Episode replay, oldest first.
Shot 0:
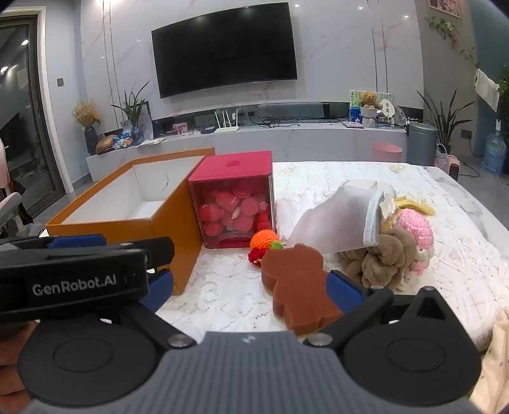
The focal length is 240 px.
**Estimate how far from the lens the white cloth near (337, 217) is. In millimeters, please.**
281 millimeters

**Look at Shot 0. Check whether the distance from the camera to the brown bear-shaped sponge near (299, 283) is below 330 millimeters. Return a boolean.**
True

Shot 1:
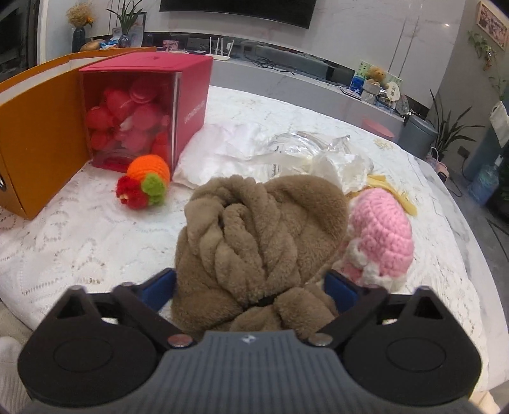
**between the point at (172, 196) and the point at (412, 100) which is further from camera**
The point at (412, 100)

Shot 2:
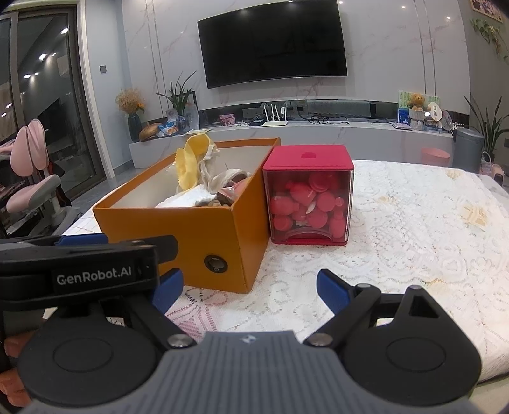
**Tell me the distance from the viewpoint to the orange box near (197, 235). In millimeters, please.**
239 millimeters

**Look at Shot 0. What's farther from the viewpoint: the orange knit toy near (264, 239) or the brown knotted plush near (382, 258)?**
The orange knit toy

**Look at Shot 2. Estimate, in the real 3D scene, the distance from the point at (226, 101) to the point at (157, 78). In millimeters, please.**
855 millimeters

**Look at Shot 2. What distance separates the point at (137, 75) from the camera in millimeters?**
2096 millimeters

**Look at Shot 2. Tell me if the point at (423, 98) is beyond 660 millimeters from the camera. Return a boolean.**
True

